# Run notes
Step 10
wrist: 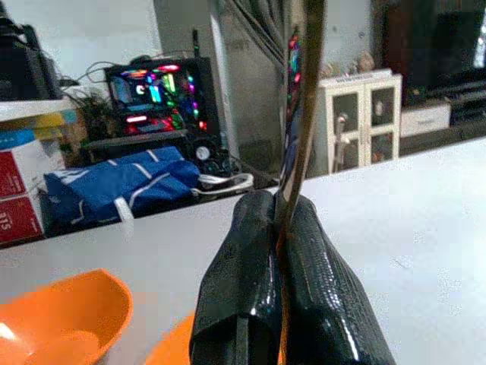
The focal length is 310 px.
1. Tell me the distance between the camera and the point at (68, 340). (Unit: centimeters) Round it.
39
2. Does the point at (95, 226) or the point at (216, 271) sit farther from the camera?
point at (95, 226)
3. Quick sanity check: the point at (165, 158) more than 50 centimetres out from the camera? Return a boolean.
true
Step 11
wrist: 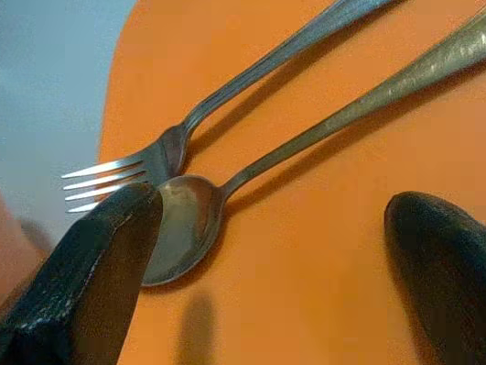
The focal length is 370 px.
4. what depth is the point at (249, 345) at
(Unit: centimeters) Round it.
11
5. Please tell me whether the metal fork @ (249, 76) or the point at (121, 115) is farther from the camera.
point at (121, 115)
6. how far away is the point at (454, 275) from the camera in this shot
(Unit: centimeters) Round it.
7
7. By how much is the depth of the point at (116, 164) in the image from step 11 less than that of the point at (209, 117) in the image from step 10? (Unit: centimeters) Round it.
108
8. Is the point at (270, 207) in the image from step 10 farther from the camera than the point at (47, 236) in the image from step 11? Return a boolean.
false
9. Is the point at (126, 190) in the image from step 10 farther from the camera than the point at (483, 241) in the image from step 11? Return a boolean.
true
